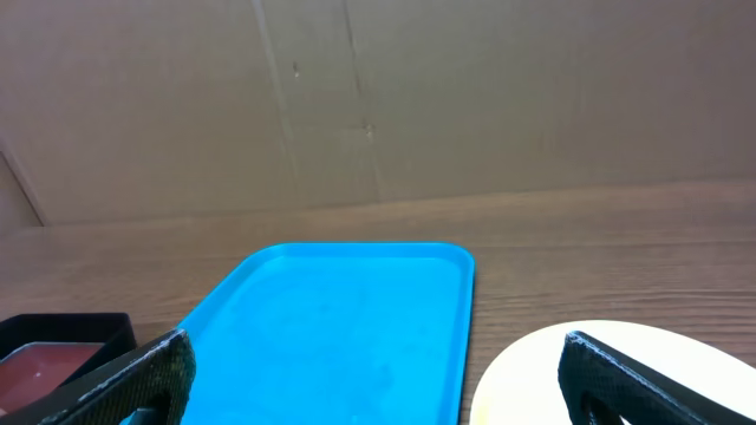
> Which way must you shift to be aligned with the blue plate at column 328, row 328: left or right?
My answer: left.
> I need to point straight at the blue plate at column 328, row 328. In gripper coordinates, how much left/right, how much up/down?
It's 4.7 cm to the left and 19.3 cm down.
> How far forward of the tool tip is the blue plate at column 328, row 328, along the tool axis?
The blue plate at column 328, row 328 is 22.6 cm ahead.
